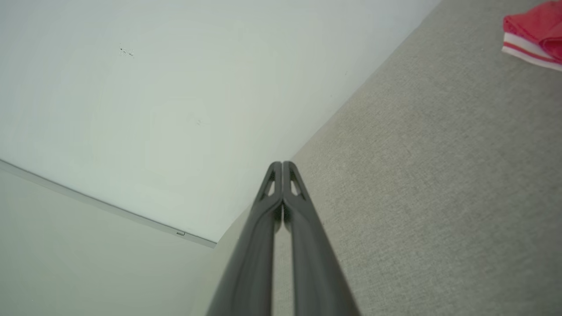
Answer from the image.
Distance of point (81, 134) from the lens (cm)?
77.6
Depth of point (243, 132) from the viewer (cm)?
71.3
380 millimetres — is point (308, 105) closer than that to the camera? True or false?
false
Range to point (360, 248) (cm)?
21.7
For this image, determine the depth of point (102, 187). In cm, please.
94.6
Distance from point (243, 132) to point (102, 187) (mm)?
753
